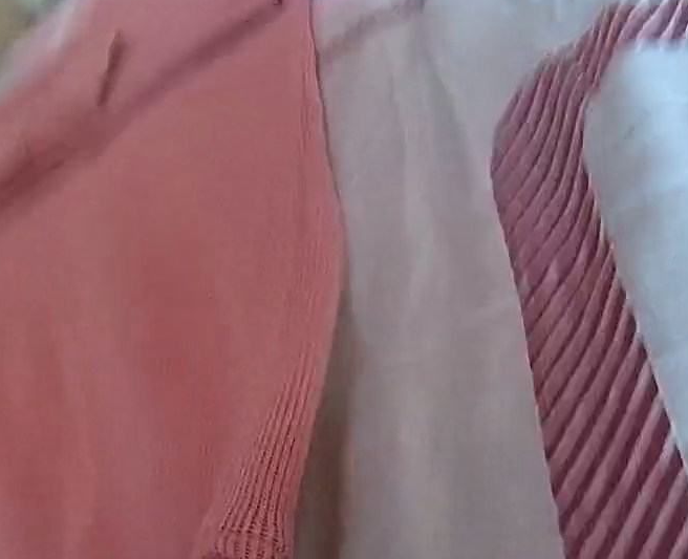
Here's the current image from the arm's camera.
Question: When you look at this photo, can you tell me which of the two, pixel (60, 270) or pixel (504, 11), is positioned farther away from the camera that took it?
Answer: pixel (60, 270)

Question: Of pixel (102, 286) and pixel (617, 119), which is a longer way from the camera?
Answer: pixel (102, 286)

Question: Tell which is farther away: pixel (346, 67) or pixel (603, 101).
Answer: pixel (346, 67)

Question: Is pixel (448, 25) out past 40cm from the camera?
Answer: no

